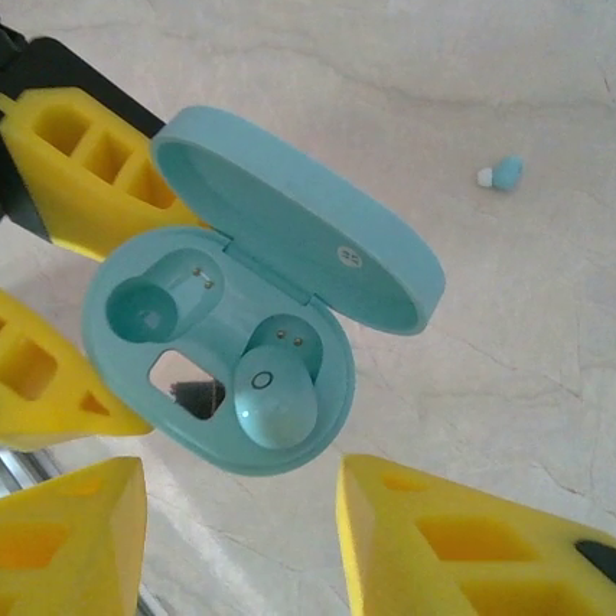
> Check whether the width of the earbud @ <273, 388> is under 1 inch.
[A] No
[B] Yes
[B]
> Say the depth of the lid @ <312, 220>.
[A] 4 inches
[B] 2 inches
[A]
